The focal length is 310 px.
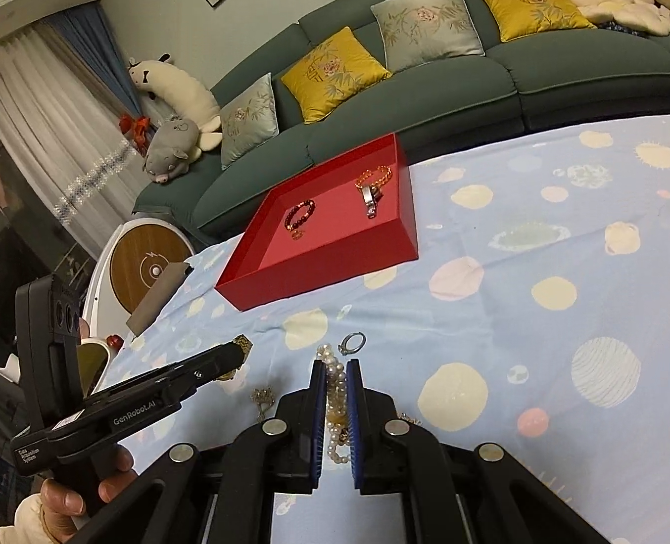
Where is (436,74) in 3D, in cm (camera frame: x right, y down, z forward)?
(32.1, -63.7, 78.9)

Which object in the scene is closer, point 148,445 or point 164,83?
point 148,445

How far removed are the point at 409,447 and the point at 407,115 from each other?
2.982ft

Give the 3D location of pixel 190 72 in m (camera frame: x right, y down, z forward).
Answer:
(-0.951, -1.342, 1.537)

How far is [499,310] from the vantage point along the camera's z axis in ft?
0.634

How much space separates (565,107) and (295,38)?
4.285 feet

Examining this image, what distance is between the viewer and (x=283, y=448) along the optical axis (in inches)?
2.80

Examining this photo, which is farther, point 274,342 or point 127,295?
point 127,295

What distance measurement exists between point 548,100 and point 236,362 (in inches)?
37.64

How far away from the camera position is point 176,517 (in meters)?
0.039

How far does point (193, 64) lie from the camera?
148.9cm

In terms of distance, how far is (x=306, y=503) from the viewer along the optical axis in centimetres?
16.2

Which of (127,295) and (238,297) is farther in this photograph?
(127,295)

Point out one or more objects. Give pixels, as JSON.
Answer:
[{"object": "pearl necklace", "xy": [336, 403]}]

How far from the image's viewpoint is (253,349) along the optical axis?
315 mm

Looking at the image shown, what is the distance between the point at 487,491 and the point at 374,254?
0.243 metres

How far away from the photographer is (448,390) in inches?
6.89

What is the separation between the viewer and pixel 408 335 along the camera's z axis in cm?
22.3
